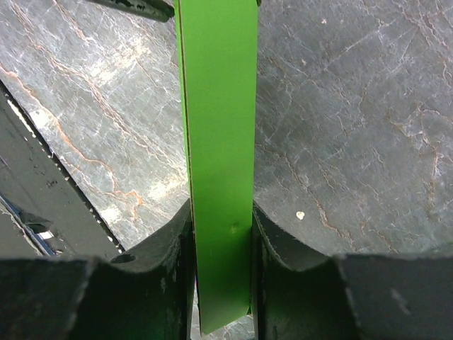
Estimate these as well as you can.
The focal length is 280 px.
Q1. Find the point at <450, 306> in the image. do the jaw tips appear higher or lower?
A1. The jaw tips are higher in the image.

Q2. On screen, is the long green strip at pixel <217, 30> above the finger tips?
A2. Yes.

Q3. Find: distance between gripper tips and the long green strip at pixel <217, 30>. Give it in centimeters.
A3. It measures 9.2cm.

